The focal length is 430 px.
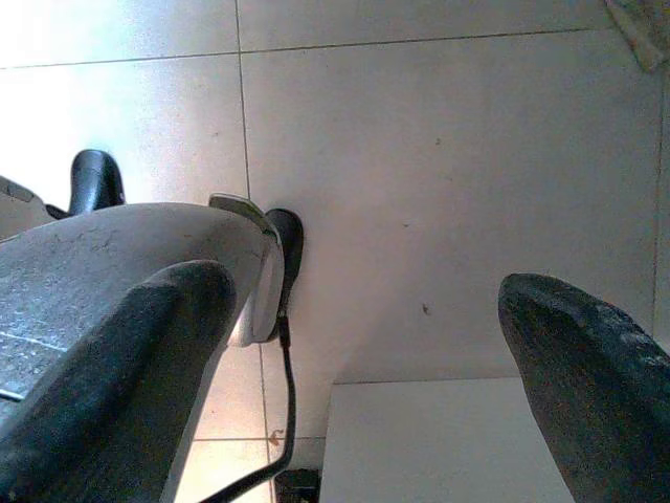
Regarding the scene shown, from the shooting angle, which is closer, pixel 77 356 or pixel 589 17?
pixel 77 356

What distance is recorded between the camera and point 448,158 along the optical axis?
0.576 metres

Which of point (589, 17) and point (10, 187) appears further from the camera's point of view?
point (589, 17)

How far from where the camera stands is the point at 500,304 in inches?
3.89

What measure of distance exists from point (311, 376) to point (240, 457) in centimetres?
18.1

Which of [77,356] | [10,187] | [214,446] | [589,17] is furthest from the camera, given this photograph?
[214,446]

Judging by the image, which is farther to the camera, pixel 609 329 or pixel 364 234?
pixel 364 234

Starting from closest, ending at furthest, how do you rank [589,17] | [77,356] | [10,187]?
[77,356] → [10,187] → [589,17]

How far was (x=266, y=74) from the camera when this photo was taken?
564 mm

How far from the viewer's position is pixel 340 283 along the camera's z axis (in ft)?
2.009

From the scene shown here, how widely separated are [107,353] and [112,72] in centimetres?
62.7

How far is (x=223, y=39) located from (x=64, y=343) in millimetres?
558

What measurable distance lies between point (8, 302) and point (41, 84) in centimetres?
61.5

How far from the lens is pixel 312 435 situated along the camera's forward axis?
65.3 cm

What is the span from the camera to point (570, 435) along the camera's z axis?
74 mm

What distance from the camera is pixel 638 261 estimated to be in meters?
0.605

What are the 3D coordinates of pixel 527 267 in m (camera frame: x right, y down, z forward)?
(0.272, 0.030, 0.601)

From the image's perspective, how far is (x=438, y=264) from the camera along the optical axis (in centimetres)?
60.3

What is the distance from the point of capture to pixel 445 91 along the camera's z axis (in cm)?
56.0

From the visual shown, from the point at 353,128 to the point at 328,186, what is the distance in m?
0.084

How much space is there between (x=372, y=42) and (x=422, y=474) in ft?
1.681

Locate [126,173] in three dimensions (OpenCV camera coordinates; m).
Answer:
(-0.291, -0.101, 0.588)

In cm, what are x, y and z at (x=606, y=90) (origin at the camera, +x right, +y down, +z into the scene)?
(35.9, -20.6, 55.8)
